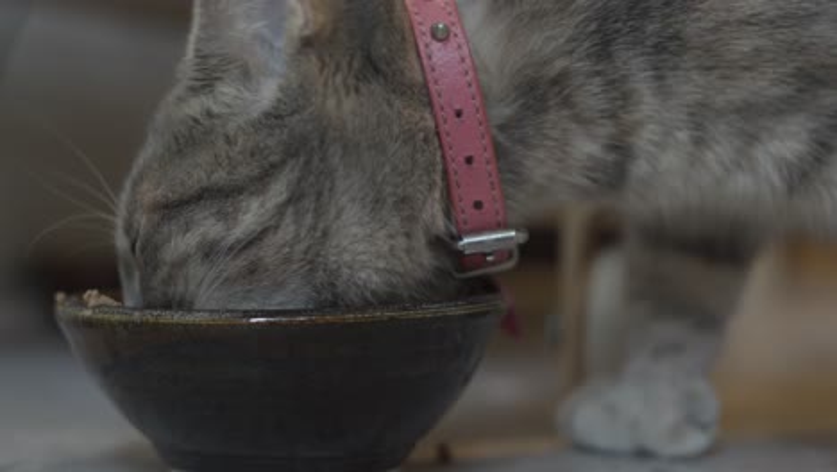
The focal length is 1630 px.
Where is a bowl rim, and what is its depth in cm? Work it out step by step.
Pixel: (278, 317)
Edge pixels: (56, 313), (507, 306)
Size in the image = √((507 - 56)² + (313 - 306)²) = 451 px
Physical size ≈ 11.7 cm
Depth = focal length · physical size / size in the image = 1630 · 11.7 / 451 = 42.3 cm
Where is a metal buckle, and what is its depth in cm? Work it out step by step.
Pixel: (492, 249)
Edge pixels: (456, 272), (528, 236)
Size in the image = √((528 - 456)² + (272 - 236)²) = 80 px
Physical size ≈ 2.2 cm
Depth = focal length · physical size / size in the image = 1630 · 2.2 / 80 = 44.8 cm
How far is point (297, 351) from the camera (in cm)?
41.6
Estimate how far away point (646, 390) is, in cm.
53.5
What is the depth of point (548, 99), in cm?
46.8
